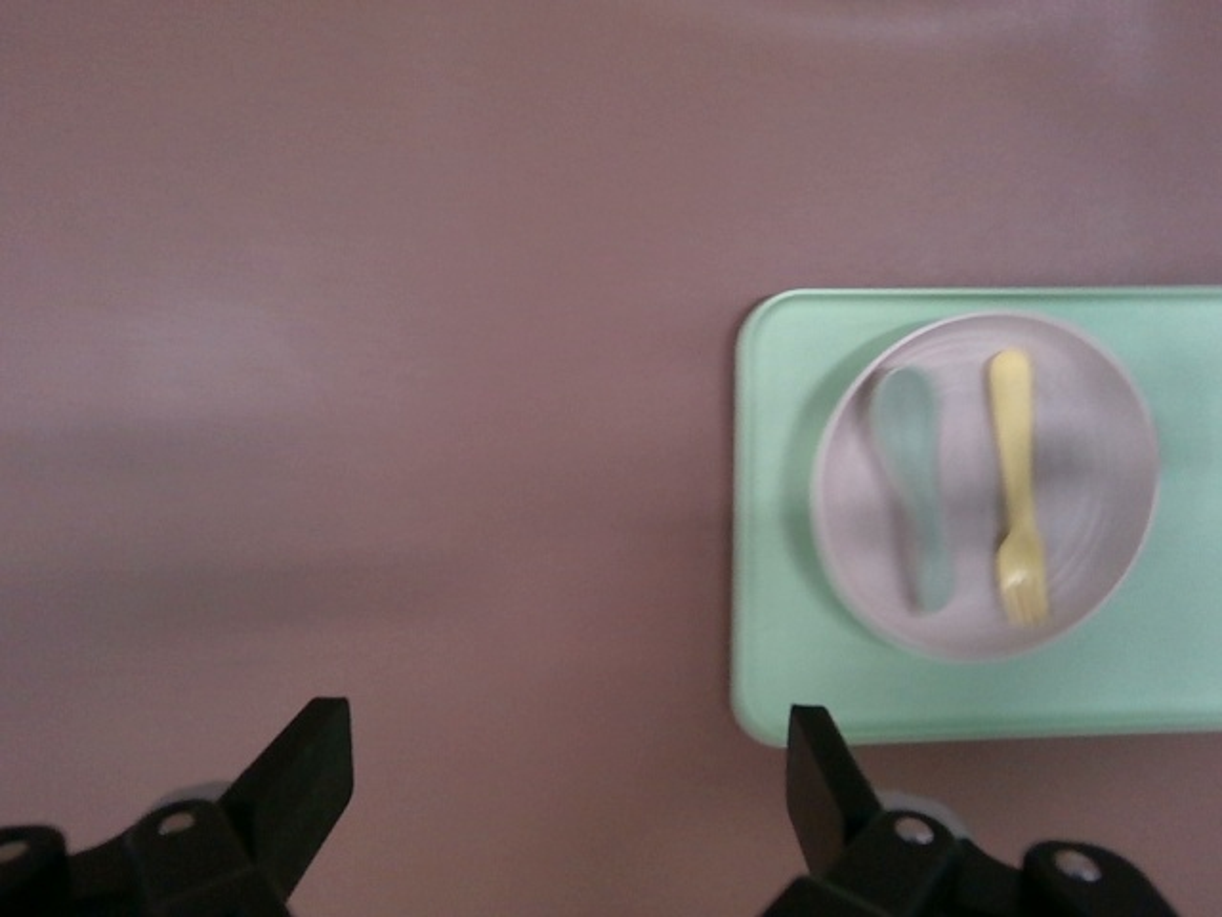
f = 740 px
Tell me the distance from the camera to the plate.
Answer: Close to 42.1 centimetres.
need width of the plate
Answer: 19.8 centimetres
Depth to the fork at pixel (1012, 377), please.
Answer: Around 41.3 centimetres.
